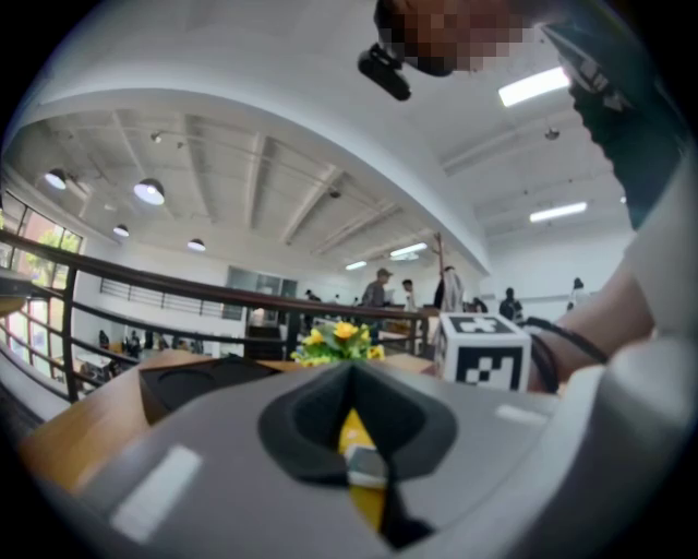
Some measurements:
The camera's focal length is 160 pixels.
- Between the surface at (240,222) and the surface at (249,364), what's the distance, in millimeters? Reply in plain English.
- Going straight from the surface at (240,222) to the surface at (249,364) covers 6848 mm.
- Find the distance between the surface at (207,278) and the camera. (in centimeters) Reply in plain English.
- The camera sees the surface at (207,278) at a depth of 488.3 cm.
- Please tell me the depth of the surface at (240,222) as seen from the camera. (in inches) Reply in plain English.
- From the viewpoint of this photo, the surface at (240,222) is 210.9 in away.
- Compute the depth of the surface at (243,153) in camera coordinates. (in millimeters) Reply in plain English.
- From the viewpoint of this photo, the surface at (243,153) is 2565 mm away.
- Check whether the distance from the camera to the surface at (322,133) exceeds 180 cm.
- no
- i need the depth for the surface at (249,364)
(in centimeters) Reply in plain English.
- Seen from the camera, the surface at (249,364) lies at a depth of 27.6 cm.
